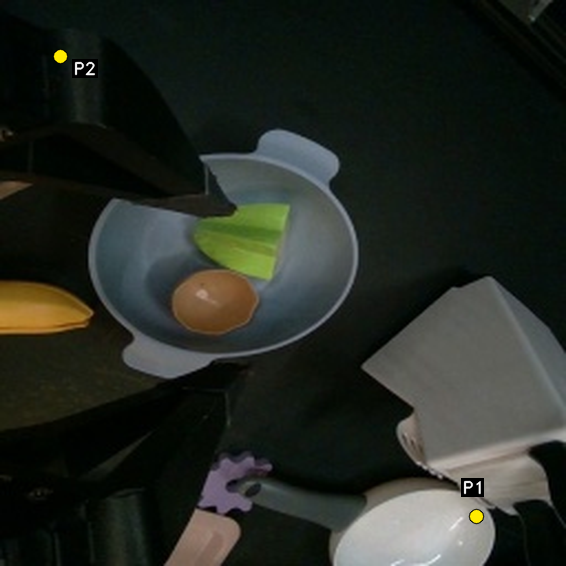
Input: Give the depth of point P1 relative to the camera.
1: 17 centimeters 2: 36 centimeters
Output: 2
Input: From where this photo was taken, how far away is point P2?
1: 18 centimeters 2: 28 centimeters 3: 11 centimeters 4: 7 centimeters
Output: 4
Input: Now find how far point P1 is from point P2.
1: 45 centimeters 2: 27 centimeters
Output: 1
